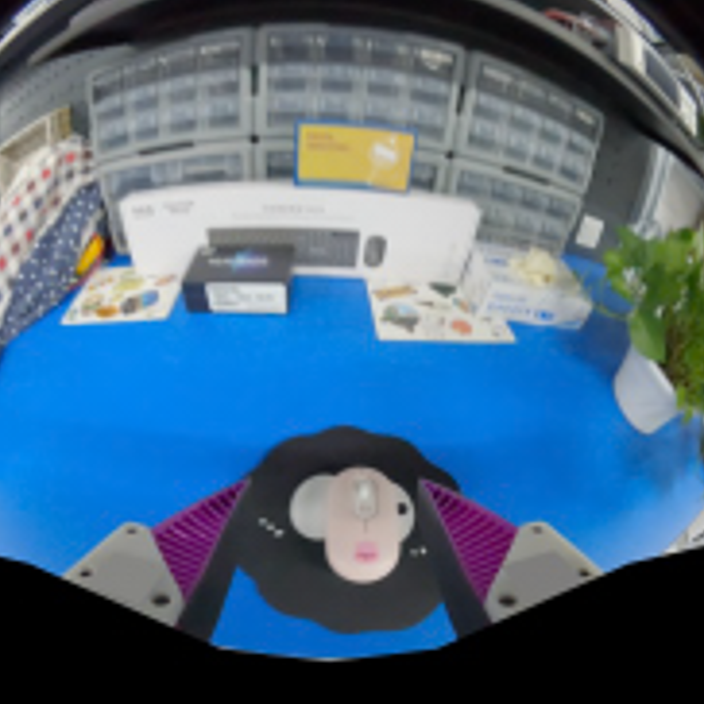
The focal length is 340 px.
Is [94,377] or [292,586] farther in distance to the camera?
[94,377]

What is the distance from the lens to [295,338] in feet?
1.370

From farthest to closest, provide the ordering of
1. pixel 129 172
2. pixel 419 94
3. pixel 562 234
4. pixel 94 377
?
pixel 562 234, pixel 129 172, pixel 419 94, pixel 94 377

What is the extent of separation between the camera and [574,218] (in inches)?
19.76

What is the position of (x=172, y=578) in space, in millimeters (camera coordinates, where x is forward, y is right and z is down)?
(68, -49, 64)

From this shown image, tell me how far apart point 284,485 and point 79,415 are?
0.859 ft

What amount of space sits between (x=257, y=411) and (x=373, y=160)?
13.26 inches

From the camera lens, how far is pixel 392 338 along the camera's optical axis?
1.425ft

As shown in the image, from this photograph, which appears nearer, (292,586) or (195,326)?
(292,586)

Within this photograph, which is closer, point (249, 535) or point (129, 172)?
point (249, 535)

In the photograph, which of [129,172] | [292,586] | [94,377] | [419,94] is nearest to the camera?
[292,586]

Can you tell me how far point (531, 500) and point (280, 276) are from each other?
0.397 meters

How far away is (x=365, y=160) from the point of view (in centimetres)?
38.5

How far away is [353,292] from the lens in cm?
49.7

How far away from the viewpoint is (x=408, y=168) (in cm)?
39.4

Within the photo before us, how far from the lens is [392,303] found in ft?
1.592

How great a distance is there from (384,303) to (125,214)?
42.1 centimetres

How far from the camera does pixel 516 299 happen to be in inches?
18.12

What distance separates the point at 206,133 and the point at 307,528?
52.3 centimetres

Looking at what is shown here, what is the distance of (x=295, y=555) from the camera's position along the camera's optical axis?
241mm

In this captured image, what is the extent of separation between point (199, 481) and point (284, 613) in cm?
14.5

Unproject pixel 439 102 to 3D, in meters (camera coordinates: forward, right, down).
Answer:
(0.372, 0.131, -0.355)

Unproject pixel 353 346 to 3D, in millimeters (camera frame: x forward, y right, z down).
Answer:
(418, 3, -7)
